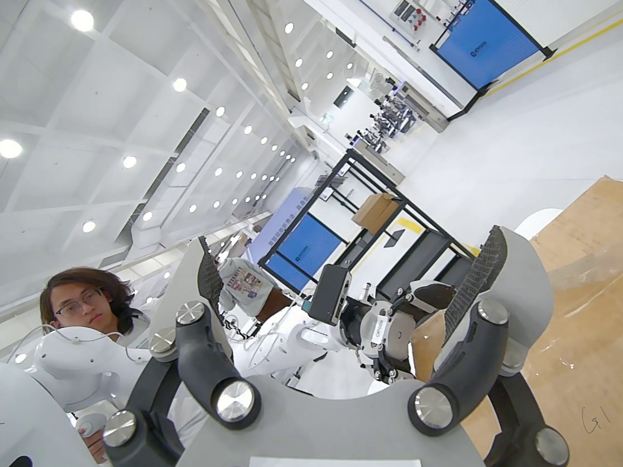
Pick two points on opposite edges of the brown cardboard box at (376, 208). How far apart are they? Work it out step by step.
Actual size ≈ 22.6 cm
Edge pixels: (362, 227), (389, 194)
Size in pixels = sqrt((389 - 362)^2 + (227 - 194)^2) = 43 px
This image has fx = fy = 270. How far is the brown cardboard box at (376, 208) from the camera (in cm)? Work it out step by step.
Distance = focal length * actual size / size in pixels = 270 * 22.6 / 43 = 141.9 cm
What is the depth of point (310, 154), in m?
5.840
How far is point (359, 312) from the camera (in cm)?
38.5
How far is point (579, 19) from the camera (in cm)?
221.4
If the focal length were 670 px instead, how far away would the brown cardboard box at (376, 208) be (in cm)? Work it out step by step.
Distance = focal length * actual size / size in pixels = 670 * 22.6 / 43 = 352.1 cm
